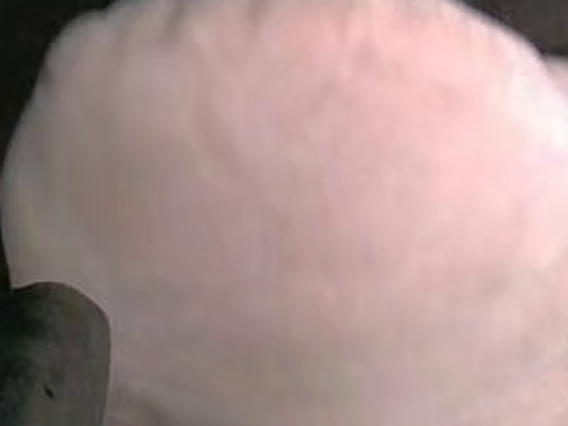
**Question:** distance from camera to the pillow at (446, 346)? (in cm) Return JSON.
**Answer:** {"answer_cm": 19.1}

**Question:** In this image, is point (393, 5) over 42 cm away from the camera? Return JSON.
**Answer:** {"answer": false}

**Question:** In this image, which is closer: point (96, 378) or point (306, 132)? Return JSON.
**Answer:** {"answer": "point (96, 378)"}

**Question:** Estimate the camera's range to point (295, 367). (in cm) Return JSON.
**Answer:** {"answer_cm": 18.7}

